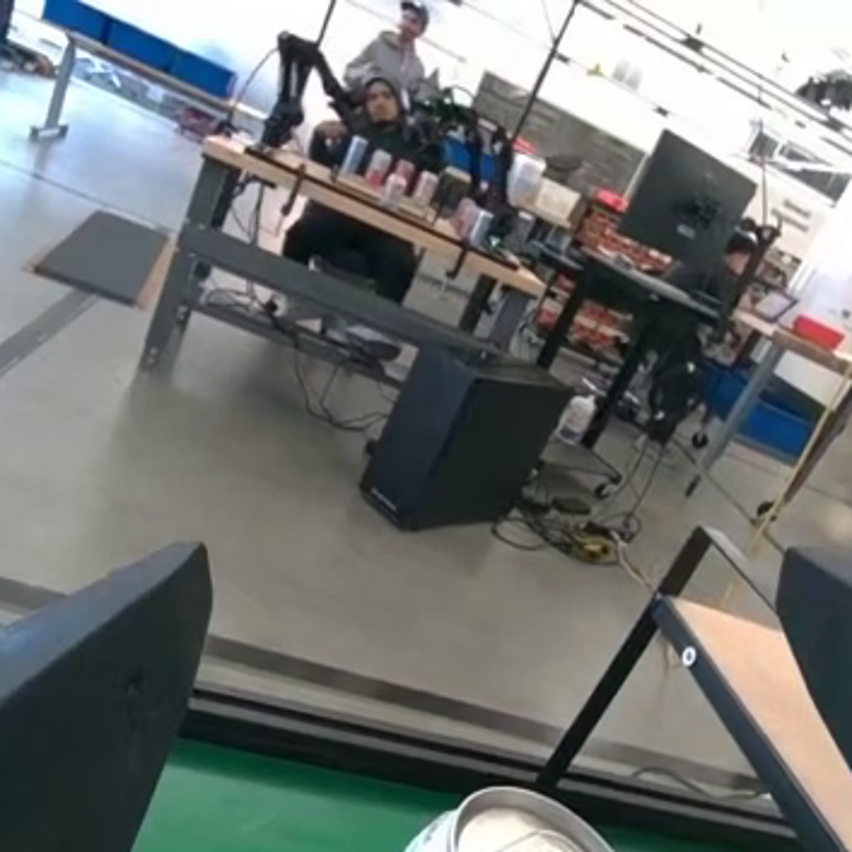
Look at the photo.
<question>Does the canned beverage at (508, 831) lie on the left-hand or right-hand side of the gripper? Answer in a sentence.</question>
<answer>With respect to the fingers, the canned beverage at (508, 831) is located on the right.</answer>
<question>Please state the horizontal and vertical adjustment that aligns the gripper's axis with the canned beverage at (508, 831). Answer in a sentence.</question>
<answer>In the end effector's frame, pointing the fingers straight at the canned beverage at (508, 831) calls for a shift of 3 cm right and 24 cm down.</answer>
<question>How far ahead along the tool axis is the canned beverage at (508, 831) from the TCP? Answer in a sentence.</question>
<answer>In the pointing direction, the distance still to close between the jaws and the canned beverage at (508, 831) is 18 cm.</answer>
